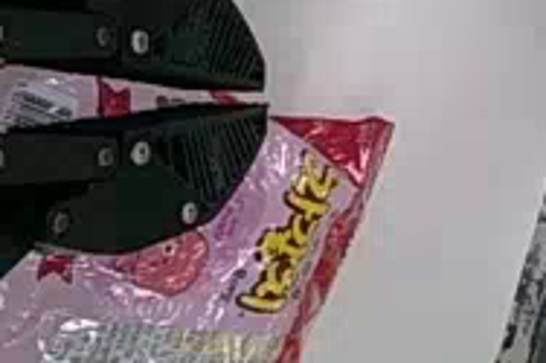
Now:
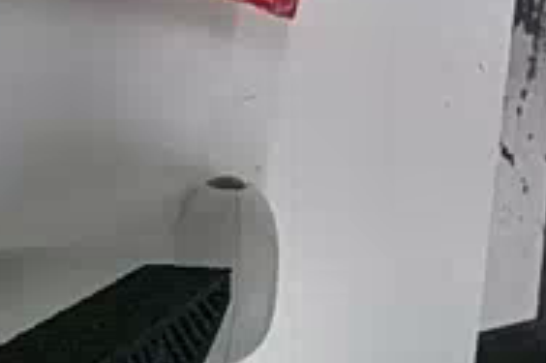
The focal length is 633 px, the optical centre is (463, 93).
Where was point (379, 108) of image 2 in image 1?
out of view
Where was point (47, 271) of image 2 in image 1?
out of view
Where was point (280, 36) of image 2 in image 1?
out of view
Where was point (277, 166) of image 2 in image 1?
out of view
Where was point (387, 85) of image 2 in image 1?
out of view
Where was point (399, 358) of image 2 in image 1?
out of view
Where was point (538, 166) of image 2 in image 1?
out of view
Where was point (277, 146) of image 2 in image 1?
out of view
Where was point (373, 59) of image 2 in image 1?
out of view
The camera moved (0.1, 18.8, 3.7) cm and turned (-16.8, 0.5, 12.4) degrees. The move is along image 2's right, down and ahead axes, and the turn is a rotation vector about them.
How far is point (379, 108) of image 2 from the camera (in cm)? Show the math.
Match in image 1: out of view, so can't triangulate
Depth by eye ≈ 37.2 cm
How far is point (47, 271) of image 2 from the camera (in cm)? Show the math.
Match in image 1: out of view, so can't triangulate
Depth by eye ≈ 23.8 cm
